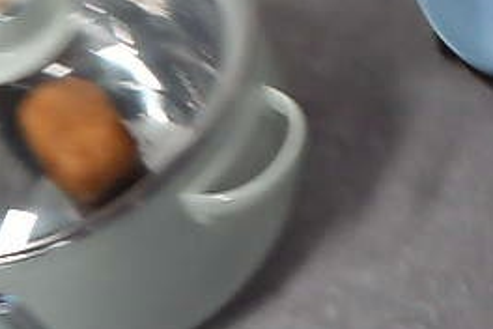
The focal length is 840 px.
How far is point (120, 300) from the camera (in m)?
0.408
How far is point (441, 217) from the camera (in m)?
0.475
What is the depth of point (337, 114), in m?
0.541
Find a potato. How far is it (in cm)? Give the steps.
Pixel: (77, 139)
Edge pixels: (40, 164), (118, 113)
Span in pixels = √((118 − 40)² + (164 − 113)²) = 93 px
Actual span ≈ 5.3 cm
Depth = focal length × actual span ÷ span in pixels = 840 × 5.3 ÷ 93 = 47.9 cm
